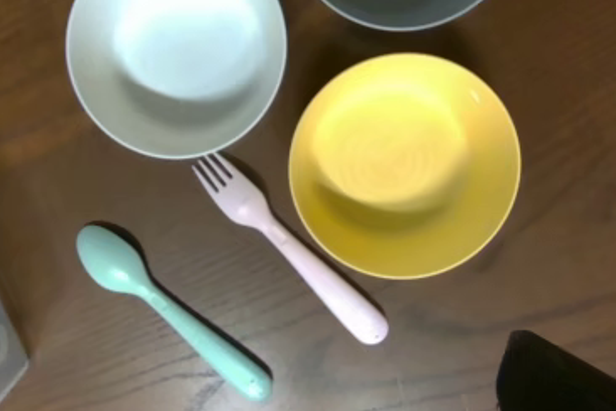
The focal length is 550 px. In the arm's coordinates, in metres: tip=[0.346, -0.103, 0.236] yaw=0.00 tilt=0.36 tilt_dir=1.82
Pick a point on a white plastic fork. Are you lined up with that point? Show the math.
White plastic fork: at (233, 191)
Where the gripper would land: (270, 196)
Offset right in the picture ≈ -0.022 m
Offset up in the picture ≈ 0.004 m
Picture right, in the arm's axes = (cos(yaw), sin(yaw)) = (cos(0.00), sin(0.00)) = (1.000, 0.000)
Picture up, in the arm's axes = (-sin(yaw), cos(yaw)) = (0.000, 1.000)
Move = offset right × picture right + offset up × picture up = -0.022 × (1.000, 0.000) + 0.004 × (0.000, 1.000) = (-0.022, 0.004) m
Goal = tip + move = (0.346, -0.103) + (-0.022, 0.004) = (0.324, -0.099) m
Distance to move = √((-0.022)² + 0.004²) = 0.022 m
Lined up (within 0.02 m)? 0.022 ≥ 0.02, so no
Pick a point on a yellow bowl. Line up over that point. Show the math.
Yellow bowl: at (406, 145)
Where the gripper would land: (270, 196)
Offset right in the picture ≈ 0.082 m
Offset up in the picture ≈ 0.033 m
Picture right, in the arm's axes = (cos(yaw), sin(yaw)) = (cos(0.00), sin(0.00)) = (1.000, 0.000)
Picture up, in the arm's axes = (-sin(yaw), cos(yaw)) = (0.000, 1.000)
Move = offset right × picture right + offset up × picture up = 0.082 × (1.000, 0.000) + 0.033 × (0.000, 1.000) = (0.082, 0.033) m
Goal = tip + move = (0.346, -0.103) + (0.082, 0.033) = (0.428, -0.070) m
Distance to move = √(0.082² + 0.033²) = 0.088 m
Lined up to begin with (within 0.02 m)? 0.088 ≥ 0.02, so no
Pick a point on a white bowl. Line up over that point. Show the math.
White bowl: at (177, 37)
Where the gripper would land: (270, 196)
Offset right in the picture ≈ -0.057 m
Offset up in the picture ≈ 0.097 m
Picture right, in the arm's axes = (cos(yaw), sin(yaw)) = (cos(0.00), sin(0.00)) = (1.000, 0.000)
Picture up, in the arm's axes = (-sin(yaw), cos(yaw)) = (0.000, 1.000)
Move = offset right × picture right + offset up × picture up = -0.057 × (1.000, 0.000) + 0.097 × (0.000, 1.000) = (-0.057, 0.097) m
Goal = tip + move = (0.346, -0.103) + (-0.057, 0.097) = (0.289, -0.006) m
Distance to move = √((-0.057)² + 0.097²) = 0.113 m
Lined up to begin with (within 0.02 m)? 0.113 ≥ 0.02, so no
